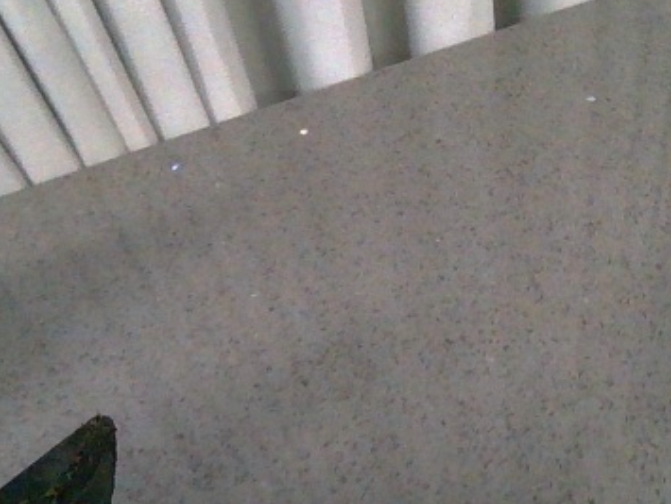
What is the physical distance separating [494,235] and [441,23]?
18.5cm

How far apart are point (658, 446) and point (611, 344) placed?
0.053 meters

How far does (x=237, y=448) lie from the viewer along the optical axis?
13.01 inches

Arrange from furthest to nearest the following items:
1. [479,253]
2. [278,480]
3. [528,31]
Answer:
[528,31] > [479,253] > [278,480]

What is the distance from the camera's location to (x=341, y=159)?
0.461 m

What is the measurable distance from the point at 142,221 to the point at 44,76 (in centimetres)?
10.0

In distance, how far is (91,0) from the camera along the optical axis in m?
0.420

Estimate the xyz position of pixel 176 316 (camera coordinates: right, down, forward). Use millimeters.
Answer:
(-82, 34, 392)

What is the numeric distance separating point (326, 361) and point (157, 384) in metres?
0.082

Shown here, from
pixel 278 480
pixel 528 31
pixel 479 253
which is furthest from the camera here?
pixel 528 31

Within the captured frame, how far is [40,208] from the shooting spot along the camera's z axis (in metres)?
0.472

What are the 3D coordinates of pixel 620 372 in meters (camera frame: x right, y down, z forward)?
(0.125, 0.053, 0.326)

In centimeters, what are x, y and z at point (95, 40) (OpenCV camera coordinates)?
(-13.7, -12.0, 43.4)

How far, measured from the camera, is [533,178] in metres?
0.422

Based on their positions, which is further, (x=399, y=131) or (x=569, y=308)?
(x=399, y=131)

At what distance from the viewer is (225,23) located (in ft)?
1.524

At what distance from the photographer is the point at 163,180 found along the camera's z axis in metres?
0.473

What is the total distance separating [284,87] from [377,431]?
289 mm

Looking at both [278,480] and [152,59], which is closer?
[278,480]

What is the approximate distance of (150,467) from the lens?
0.331 meters

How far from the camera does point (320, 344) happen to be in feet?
1.193

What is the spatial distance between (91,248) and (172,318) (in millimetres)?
82
